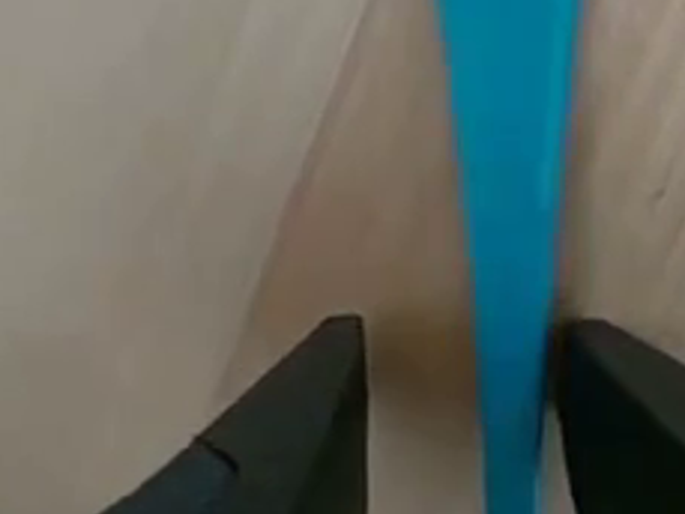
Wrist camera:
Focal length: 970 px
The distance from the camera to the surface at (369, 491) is 4 in.
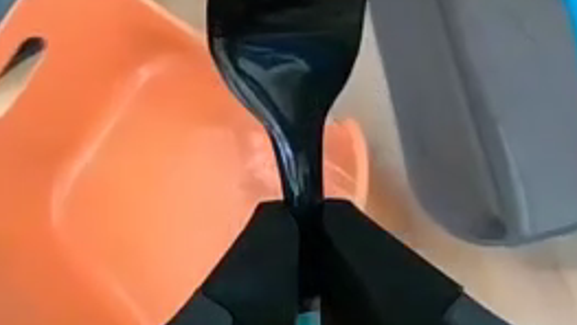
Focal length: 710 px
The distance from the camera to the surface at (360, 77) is 12 in.
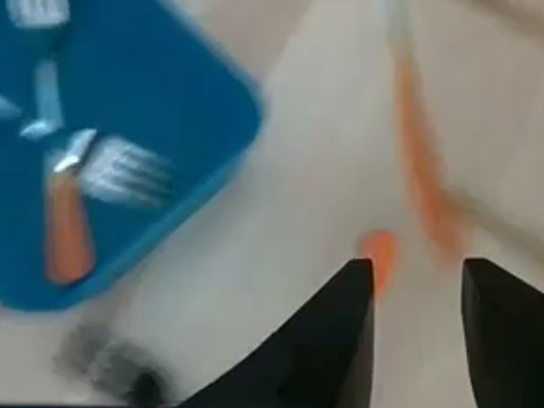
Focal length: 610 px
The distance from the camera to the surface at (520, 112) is 13 in.
